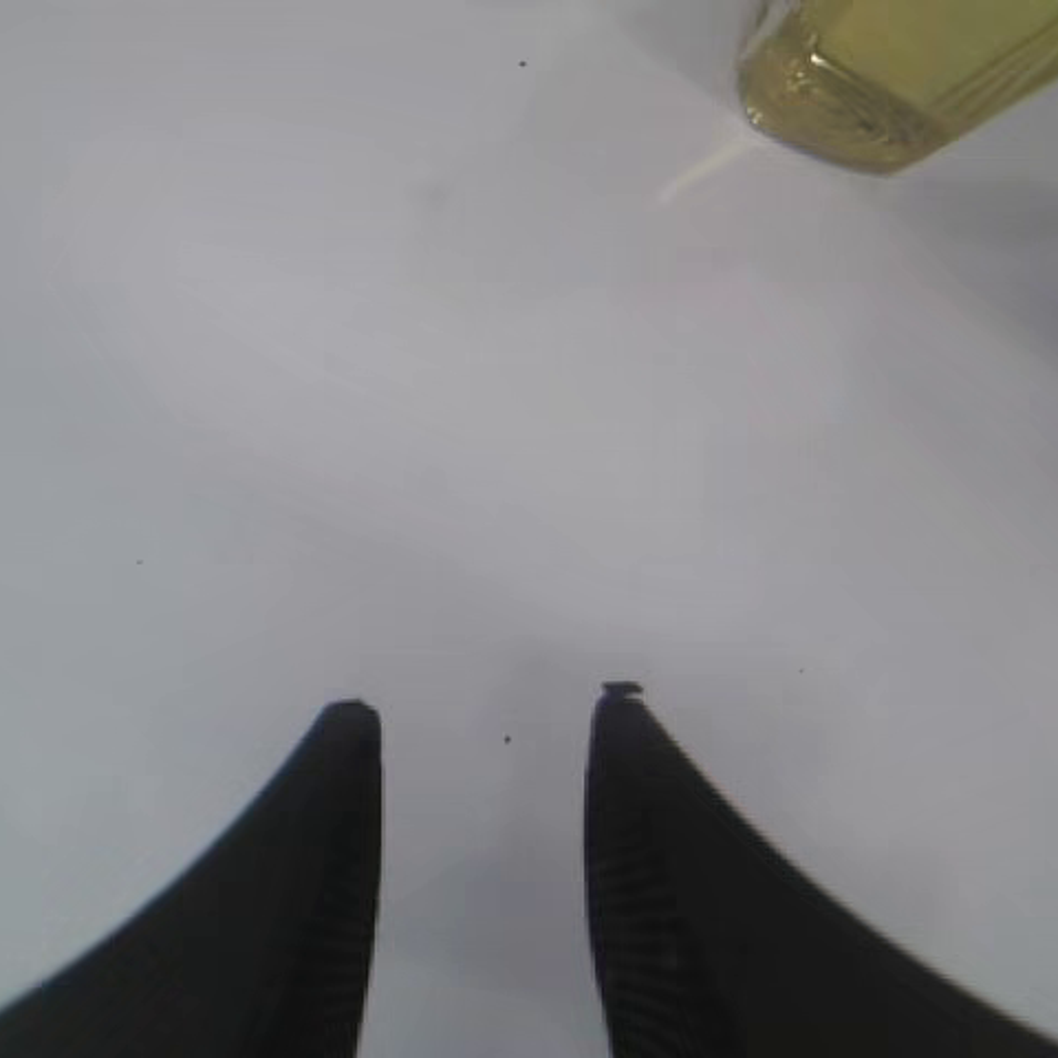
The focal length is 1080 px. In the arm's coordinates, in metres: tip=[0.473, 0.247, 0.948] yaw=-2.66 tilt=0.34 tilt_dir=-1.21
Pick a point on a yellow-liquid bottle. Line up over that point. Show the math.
Yellow-liquid bottle: at (865, 82)
Spot straight below the gripper: (447, 588)
Offset right in the image: about 0.102 m
Offset up in the image: about 0.130 m
Image right, in the arm's axes = (cos(yaw), sin(yaw)) = (cos(-2.66), sin(-2.66)) = (-0.886, -0.463)
Image up, in the arm's axes = (-sin(yaw), cos(yaw)) = (0.463, -0.886)
Move = offset right * image right + offset up * image up = 0.102 * (-0.886, -0.463) + 0.130 * (0.463, -0.886) = (-0.030, -0.162) m
New position = tip + move = (0.473, 0.247) + (-0.030, -0.162) = (0.443, 0.085) m
Distance to move = sqrt((-0.030)^2 + (-0.162)^2) = 0.165 m
Lined up before moving (within 0.02 m)? 0.165 >= 0.02, so no
